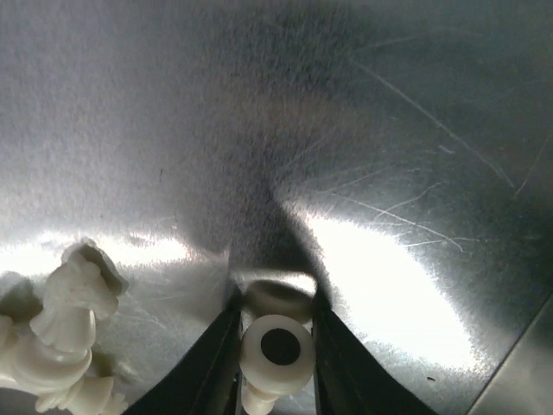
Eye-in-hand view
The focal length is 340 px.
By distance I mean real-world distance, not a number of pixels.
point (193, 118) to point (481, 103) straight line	6.1 centimetres
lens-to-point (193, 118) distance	7.2 centimetres
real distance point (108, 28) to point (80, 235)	4.8 centimetres
